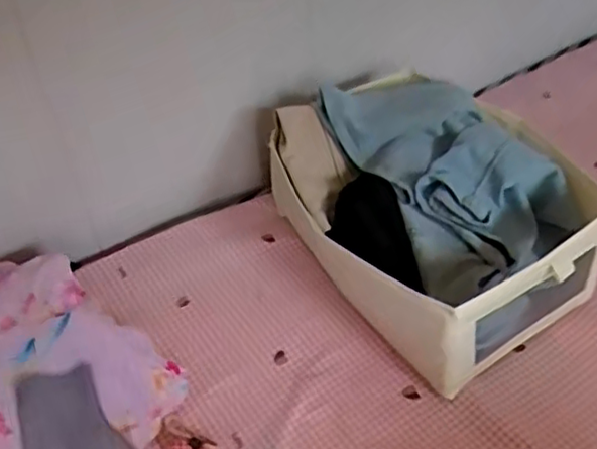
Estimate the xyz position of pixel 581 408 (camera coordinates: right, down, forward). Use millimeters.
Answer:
(335, 218, 792)

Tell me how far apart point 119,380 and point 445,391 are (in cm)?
38.2

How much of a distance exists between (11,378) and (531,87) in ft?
3.458

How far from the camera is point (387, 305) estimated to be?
78.3 cm

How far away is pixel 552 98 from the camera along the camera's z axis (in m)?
1.229

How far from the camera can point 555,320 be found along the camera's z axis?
86.7 centimetres

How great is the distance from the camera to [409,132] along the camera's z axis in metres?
0.902

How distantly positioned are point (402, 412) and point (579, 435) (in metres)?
0.201

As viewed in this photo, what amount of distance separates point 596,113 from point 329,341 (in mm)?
706

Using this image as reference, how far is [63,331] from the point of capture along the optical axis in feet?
2.440

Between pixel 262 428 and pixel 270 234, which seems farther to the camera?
pixel 270 234

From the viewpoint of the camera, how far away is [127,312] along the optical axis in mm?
853

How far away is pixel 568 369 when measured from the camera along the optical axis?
2.713ft

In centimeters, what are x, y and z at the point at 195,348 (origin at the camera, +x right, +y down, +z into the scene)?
(-13.5, 16.1, 85.3)

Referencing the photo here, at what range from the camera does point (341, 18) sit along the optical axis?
3.046 feet

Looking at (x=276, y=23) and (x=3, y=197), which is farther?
(x=276, y=23)

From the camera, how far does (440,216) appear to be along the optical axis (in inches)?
32.77

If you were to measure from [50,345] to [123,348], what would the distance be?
0.263 ft

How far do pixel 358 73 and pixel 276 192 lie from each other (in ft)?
0.768

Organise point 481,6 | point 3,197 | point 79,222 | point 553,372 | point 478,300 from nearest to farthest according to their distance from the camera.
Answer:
point 3,197 → point 478,300 → point 553,372 → point 79,222 → point 481,6

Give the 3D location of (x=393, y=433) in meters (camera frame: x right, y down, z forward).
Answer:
(0.110, 0.241, 0.767)

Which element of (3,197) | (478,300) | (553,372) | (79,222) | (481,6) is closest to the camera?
(3,197)

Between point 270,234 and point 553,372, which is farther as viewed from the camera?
point 270,234
